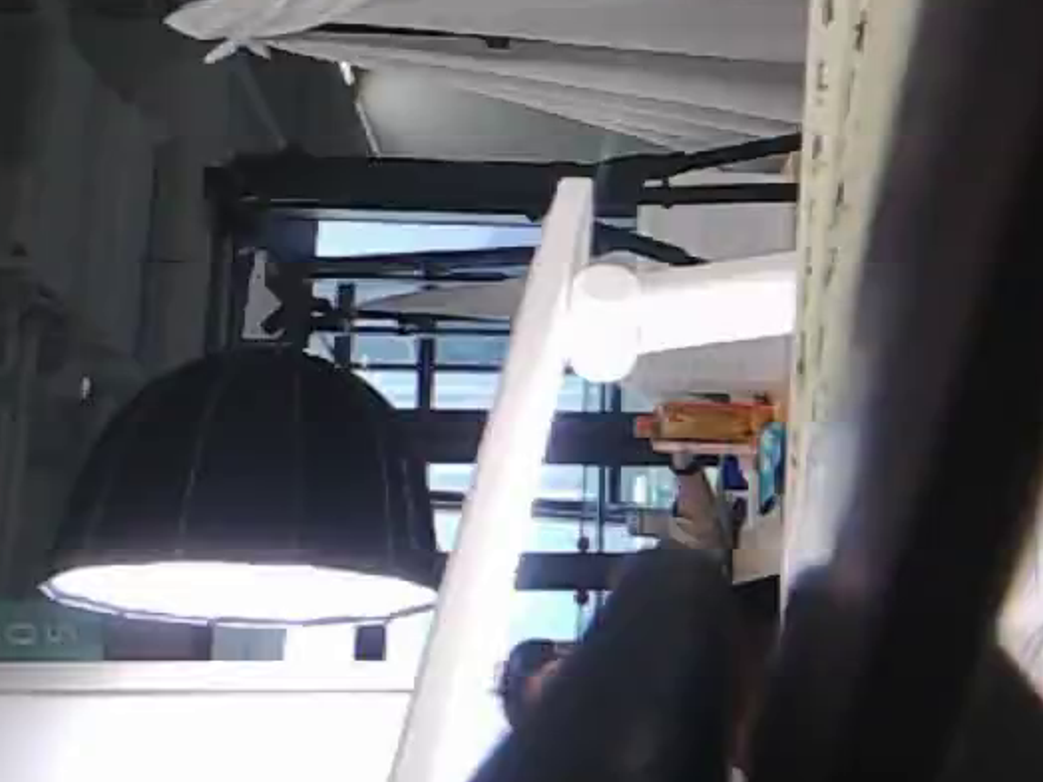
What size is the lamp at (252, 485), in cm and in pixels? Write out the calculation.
Physical span ≈ 73.5 cm
Edge pixels: (79, 479), (427, 493)
Span in pixels = sqrt((427 - 79)^2 + (493 - 479)^2) = 348 px
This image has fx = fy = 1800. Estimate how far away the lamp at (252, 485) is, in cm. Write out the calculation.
Distance from the camera = focal length * physical span / span in pixels = 1800 * 73.5 / 348 = 380.2 cm
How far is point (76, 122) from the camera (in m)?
5.827
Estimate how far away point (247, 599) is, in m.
3.796
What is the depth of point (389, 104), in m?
5.708
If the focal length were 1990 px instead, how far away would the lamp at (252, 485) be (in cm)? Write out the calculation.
Distance from the camera = focal length * physical span / span in pixels = 1990 * 73.5 / 348 = 420.3 cm
